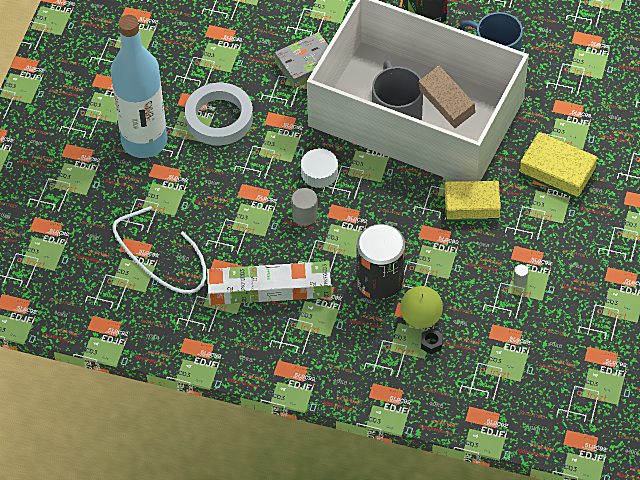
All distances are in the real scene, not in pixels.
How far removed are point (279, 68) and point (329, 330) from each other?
0.519 m

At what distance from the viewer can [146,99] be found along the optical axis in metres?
3.397

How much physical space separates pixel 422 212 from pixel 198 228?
1.176 ft

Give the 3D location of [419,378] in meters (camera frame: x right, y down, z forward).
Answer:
(0.151, 0.211, 3.286)

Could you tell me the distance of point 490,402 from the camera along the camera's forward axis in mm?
3261

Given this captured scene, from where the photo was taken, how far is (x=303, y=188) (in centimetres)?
342.4

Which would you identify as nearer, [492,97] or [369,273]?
[369,273]

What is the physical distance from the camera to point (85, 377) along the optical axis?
4.147 metres

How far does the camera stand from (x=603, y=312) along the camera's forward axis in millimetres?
3347

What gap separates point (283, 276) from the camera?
334.9 cm

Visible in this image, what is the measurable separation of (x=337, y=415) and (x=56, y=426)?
0.992 metres

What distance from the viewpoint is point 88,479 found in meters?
4.026

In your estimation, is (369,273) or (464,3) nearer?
(369,273)

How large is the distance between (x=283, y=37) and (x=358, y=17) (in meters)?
0.152

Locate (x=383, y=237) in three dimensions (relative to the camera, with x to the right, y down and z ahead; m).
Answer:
(0.097, -0.004, 3.297)

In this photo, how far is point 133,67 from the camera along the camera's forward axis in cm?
334.6
